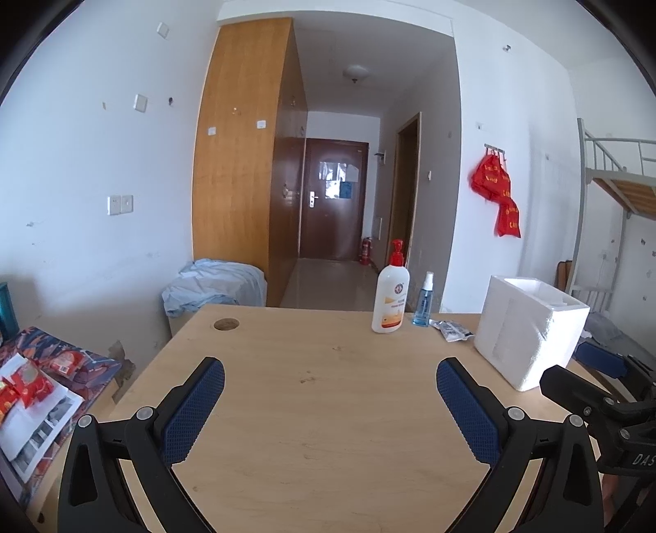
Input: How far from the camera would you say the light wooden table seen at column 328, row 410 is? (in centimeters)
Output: 31.5
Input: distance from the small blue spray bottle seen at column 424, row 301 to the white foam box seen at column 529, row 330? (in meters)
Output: 0.260
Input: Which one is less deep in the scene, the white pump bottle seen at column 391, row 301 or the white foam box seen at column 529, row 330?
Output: white foam box
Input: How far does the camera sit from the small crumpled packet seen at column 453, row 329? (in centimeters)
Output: 52.0
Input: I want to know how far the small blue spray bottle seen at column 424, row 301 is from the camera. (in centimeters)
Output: 54.8
